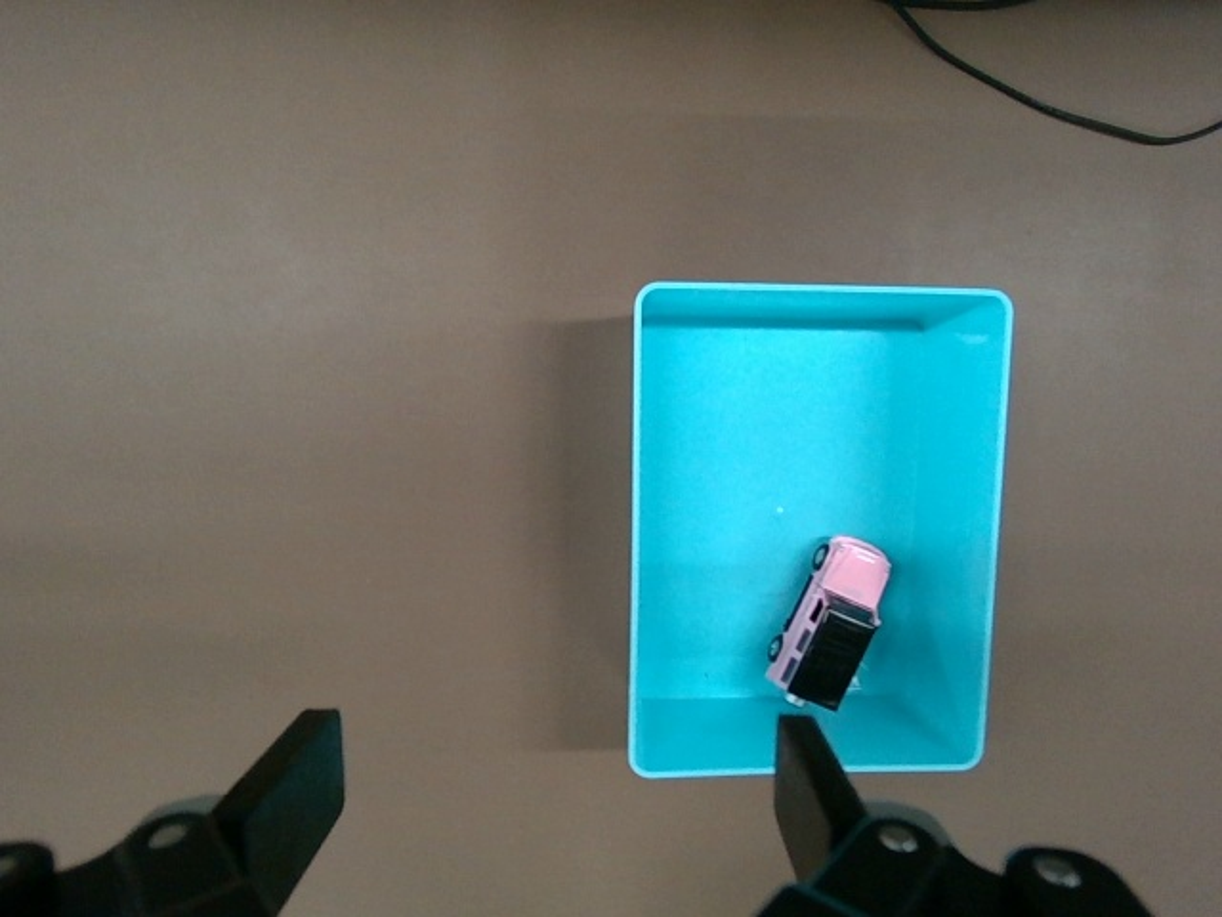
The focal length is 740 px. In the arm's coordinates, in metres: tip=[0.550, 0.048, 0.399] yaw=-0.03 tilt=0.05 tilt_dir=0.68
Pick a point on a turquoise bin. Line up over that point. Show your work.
Turquoise bin: at (804, 415)
Where the gripper would land: (575, 499)
Error right in the picture ≈ 0.173 m
Error up in the picture ≈ 0.060 m
Picture right, in the arm's axes = (cos(yaw), sin(yaw)) = (cos(-0.03), sin(-0.03)) = (1.000, -0.030)
Picture up, in the arm's axes = (-sin(yaw), cos(yaw)) = (0.030, 1.000)
Move = error right × picture right + error up × picture up = 0.173 × (1.000, -0.030) + 0.060 × (0.030, 1.000) = (0.175, 0.055) m
New position = tip + move = (0.550, 0.048) + (0.175, 0.055) = (0.725, 0.103) m
Length of the move = √(0.175² + 0.055²) = 0.183 m
Lined up before the move (within 0.02 m)? 0.183 ≥ 0.02, so no
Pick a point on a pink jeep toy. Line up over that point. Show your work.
Pink jeep toy: at (833, 621)
Where the gripper would land: (575, 499)
Error right in the picture ≈ 0.179 m
Error up in the picture ≈ -0.082 m
Picture right, in the arm's axes = (cos(yaw), sin(yaw)) = (cos(-0.03), sin(-0.03)) = (1.000, -0.030)
Picture up, in the arm's axes = (-sin(yaw), cos(yaw)) = (0.030, 1.000)
Move = error right × picture right + error up × picture up = 0.179 × (1.000, -0.030) + (-0.082) × (0.030, 1.000) = (0.177, -0.087) m
New position = tip + move = (0.550, 0.048) + (0.177, -0.087) = (0.727, -0.039) m
Length of the move = √(0.177² + (-0.087)²) = 0.197 m
Lined up before the move (within 0.02 m)? 0.197 ≥ 0.02, so no
